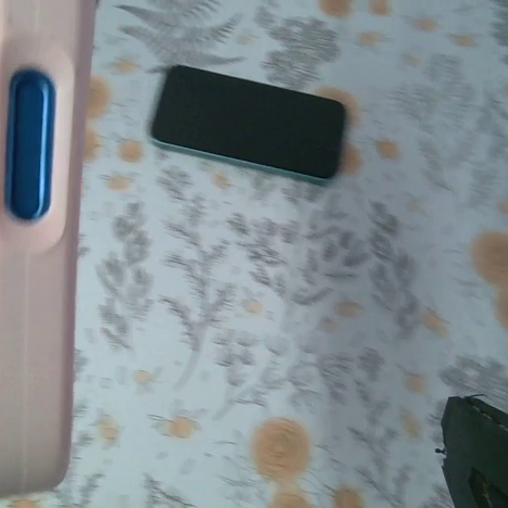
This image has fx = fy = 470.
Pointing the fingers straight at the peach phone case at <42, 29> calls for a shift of three centimetres left and seven centimetres up.
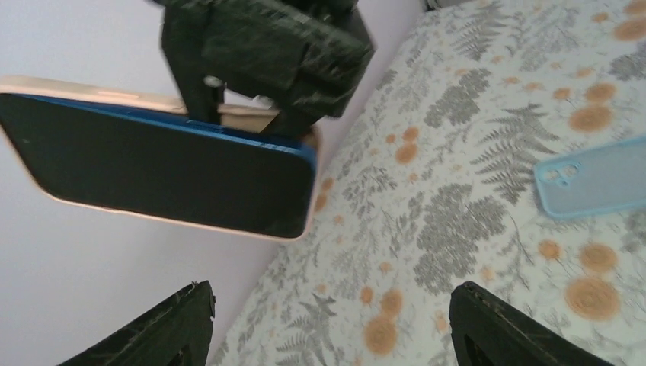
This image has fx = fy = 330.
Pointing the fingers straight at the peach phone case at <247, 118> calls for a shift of four centimetres left and three centimetres up.
